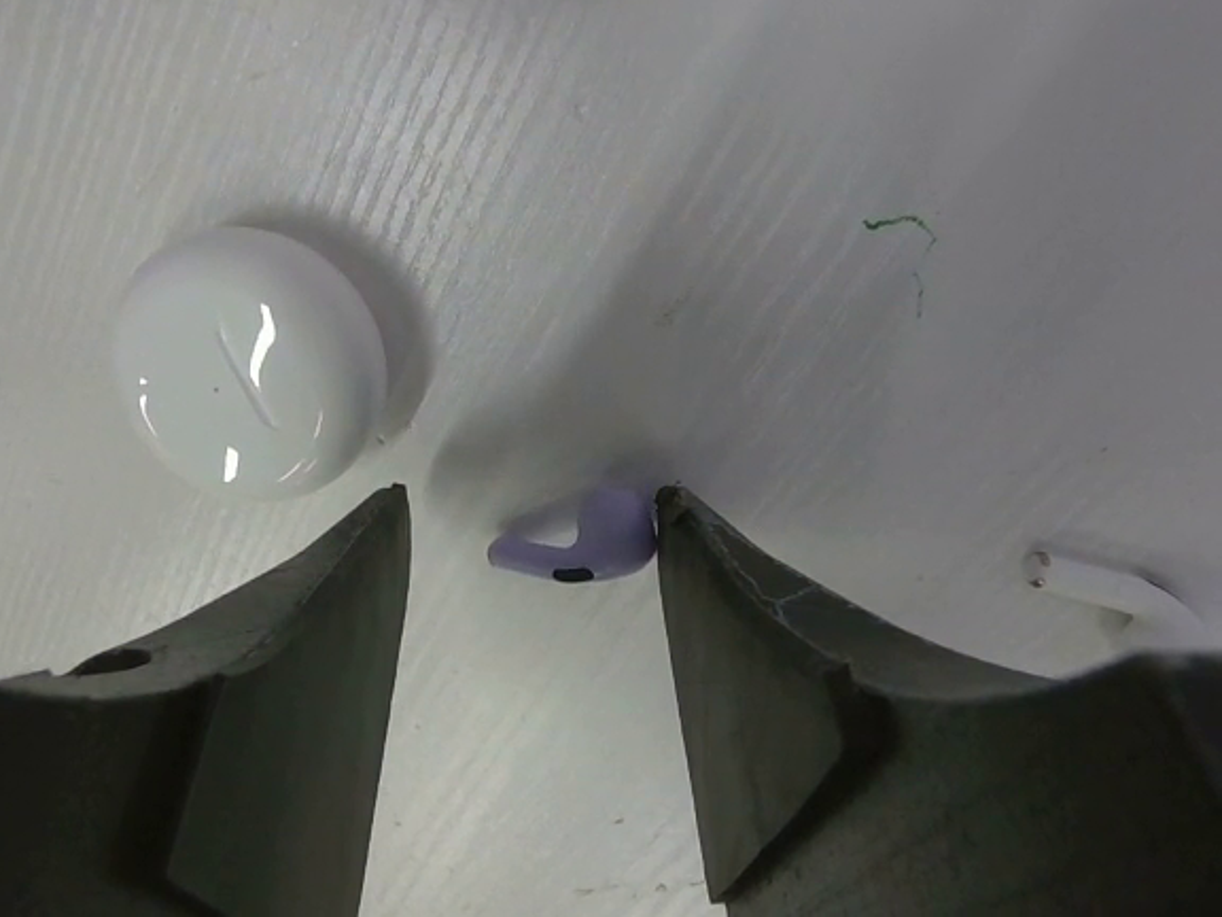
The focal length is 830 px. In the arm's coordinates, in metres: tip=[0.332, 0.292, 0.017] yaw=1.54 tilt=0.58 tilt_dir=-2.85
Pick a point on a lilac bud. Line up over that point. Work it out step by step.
Lilac bud: at (575, 535)
Spot straight below the gripper: (540, 488)
Gap right in the image ≈ 0.007 m
Gap up in the image ≈ -0.009 m
Image right, in the arm's axes = (cos(yaw), sin(yaw)) = (cos(1.54), sin(1.54)) = (0.031, 1.000)
Image up, in the arm's axes = (-sin(yaw), cos(yaw)) = (-1.000, 0.031)
Move = gap right × image right + gap up × image up = 0.007 × (0.031, 1.000) + (-0.009) × (-1.000, 0.031) = (0.009, 0.007) m
Target = tip + move = (0.332, 0.292) + (0.009, 0.007) = (0.341, 0.299) m
Distance to move = √(0.009² + 0.007²) = 0.011 m
Lined up already (within 0.02 m)? 0.011 < 0.02, so yes
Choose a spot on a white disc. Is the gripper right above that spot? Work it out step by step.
White disc: at (253, 361)
Spot straight below the gripper: (540, 488)
Gap right in the image ≈ -0.044 m
Gap up in the image ≈ 0.028 m
Image right, in the arm's axes = (cos(yaw), sin(yaw)) = (cos(1.54), sin(1.54)) = (0.031, 1.000)
Image up, in the arm's axes = (-sin(yaw), cos(yaw)) = (-1.000, 0.031)
Move = gap right × image right + gap up × image up = -0.044 × (0.031, 1.000) + 0.028 × (-1.000, 0.031) = (-0.029, -0.043) m
Target = tip + move = (0.332, 0.292) + (-0.029, -0.043) = (0.303, 0.249) m
Distance to move = √((-0.029)² + (-0.043)²) = 0.052 m
Lined up (within 0.02 m)? 0.052 ≥ 0.02, so no
